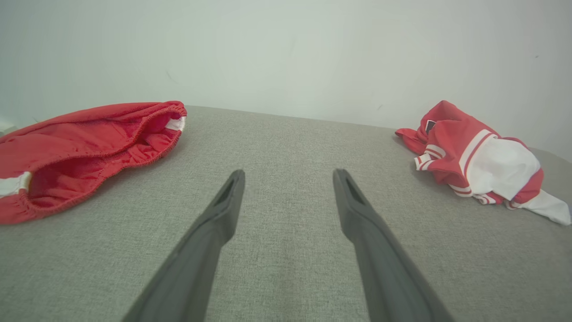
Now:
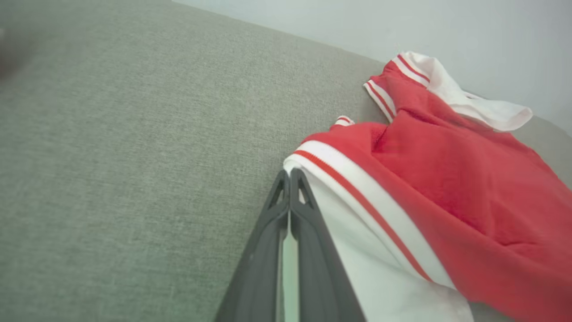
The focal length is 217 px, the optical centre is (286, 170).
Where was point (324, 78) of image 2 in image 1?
[344, 137]
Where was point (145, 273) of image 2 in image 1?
[279, 223]
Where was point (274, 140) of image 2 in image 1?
[325, 167]
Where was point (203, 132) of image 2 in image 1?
[287, 166]
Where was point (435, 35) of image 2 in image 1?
[413, 104]
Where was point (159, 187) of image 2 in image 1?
[274, 190]
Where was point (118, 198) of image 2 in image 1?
[257, 195]
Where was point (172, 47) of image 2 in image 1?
[256, 132]
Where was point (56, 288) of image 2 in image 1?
[239, 230]
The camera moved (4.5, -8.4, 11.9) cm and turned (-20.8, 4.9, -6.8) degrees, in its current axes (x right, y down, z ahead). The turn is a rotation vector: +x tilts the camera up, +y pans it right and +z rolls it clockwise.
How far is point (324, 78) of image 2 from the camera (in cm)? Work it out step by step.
Match in image 1: (344, 137)
Lens distortion: small
Without the rotation = (344, 137) rotated by (20.8, -4.9, 6.8) degrees = (339, 57)
Disparity in y = 57 - 78 = -21 px
Pixels from centre = 57 - 170 = -113 px
Depth = (focal length * move down - pixels from centre * move ahead) / disparity = (217 * (-8.4) - (-113) * 11.9) / (-21) = (-1822.8 - (-1344.7)) / (-21) = -478.1 / (-21) = 22.8 cm
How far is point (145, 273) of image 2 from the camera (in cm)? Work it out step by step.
Match in image 1: (279, 223)
Lens distortion: small
Without the rotation = (279, 223) rotated by (20.8, -4.9, 6.8) degrees = (259, 141)
Disparity in y = 141 - 273 = -132 px
Pixels from centre = 141 - 170 = -29 px
Depth = (focal length * move down - pixels from centre * move ahead) / disparity = (217 * (-8.4) - (-29) * 11.9) / (-132) = (-1822.8 - (-345.1)) / (-132) = -1477.7 / (-132) = 11.2 cm
